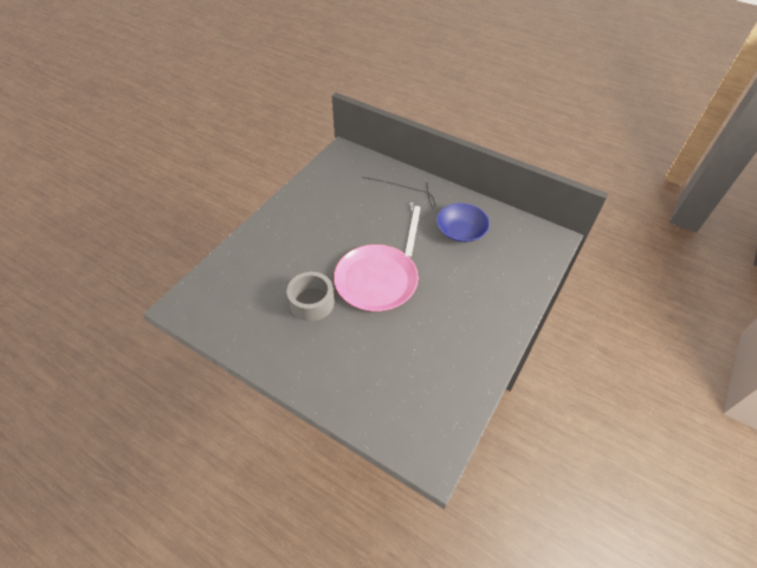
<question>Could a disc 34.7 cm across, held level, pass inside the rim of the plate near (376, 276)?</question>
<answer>No.</answer>
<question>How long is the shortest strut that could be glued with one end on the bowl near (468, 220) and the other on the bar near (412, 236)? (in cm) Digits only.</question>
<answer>5.4</answer>
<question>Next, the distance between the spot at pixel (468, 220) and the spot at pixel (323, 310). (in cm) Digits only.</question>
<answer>44.0</answer>
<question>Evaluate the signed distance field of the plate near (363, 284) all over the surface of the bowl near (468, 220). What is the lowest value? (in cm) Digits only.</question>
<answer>10.5</answer>
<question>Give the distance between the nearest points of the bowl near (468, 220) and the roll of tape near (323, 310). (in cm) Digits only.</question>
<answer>29.7</answer>
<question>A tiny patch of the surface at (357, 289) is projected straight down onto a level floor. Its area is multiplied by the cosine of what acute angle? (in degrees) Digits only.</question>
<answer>0</answer>
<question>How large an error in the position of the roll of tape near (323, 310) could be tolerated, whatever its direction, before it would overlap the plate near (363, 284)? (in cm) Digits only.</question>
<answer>1.2</answer>
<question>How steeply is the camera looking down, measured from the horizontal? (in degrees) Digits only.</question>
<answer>53</answer>
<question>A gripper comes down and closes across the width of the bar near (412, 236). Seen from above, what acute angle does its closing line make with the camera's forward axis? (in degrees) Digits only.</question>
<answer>80</answer>
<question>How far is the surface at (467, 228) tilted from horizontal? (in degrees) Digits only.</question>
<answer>1</answer>
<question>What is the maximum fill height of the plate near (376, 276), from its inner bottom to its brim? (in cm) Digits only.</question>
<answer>1.4</answer>
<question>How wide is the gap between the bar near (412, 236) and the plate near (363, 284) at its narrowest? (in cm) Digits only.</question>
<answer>1.3</answer>
